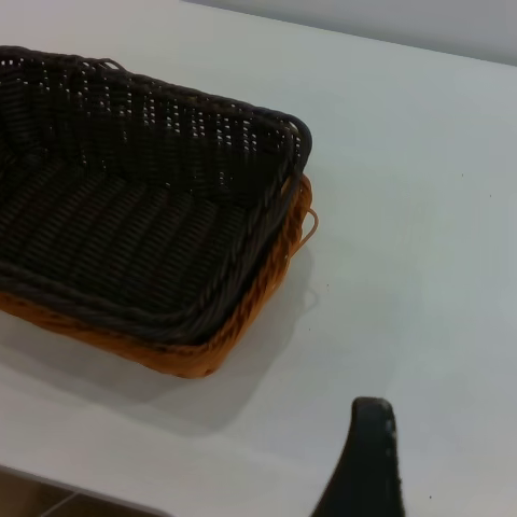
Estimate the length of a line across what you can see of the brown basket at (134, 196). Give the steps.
Real span: about 21.1 cm
Opposite edges: (77, 336), (156, 81)
Apparent span = sqrt((156 - 77)^2 + (336 - 81)^2) = 267 px
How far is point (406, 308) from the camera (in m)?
0.560
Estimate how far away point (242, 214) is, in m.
0.579
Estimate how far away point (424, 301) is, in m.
0.565
